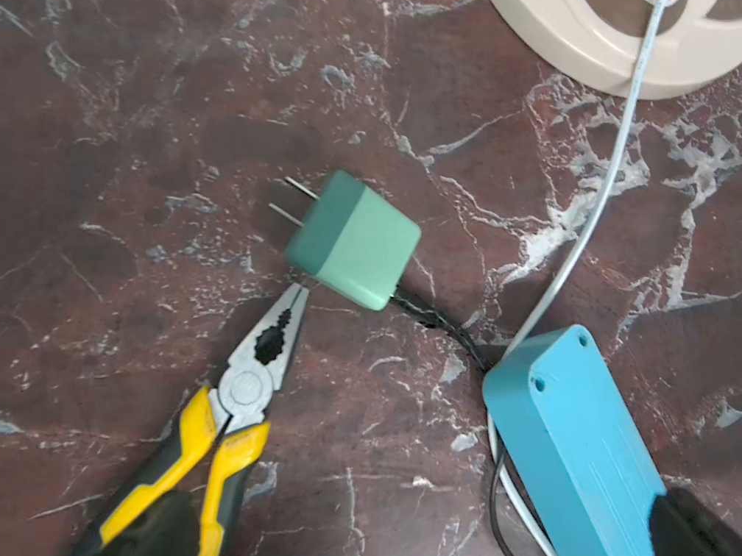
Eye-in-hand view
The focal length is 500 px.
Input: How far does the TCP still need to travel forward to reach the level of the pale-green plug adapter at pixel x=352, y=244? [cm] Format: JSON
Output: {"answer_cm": 12.0}
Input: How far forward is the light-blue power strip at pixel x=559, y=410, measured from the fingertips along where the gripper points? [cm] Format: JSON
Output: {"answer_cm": 9.1}
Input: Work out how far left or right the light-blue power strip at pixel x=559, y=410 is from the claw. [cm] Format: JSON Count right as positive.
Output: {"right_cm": 5.7}
